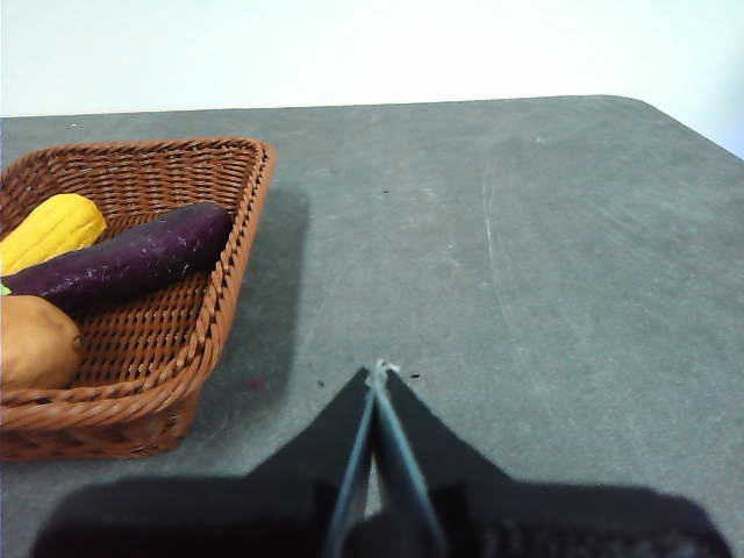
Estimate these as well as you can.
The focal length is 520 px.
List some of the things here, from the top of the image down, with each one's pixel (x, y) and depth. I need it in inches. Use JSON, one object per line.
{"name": "yellow corn cob", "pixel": [61, 223], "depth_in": 13.4}
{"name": "purple eggplant", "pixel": [140, 259], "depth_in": 12.3}
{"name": "brown potato", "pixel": [40, 347], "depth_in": 9.2}
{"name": "brown wicker basket", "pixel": [135, 391], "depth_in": 8.1}

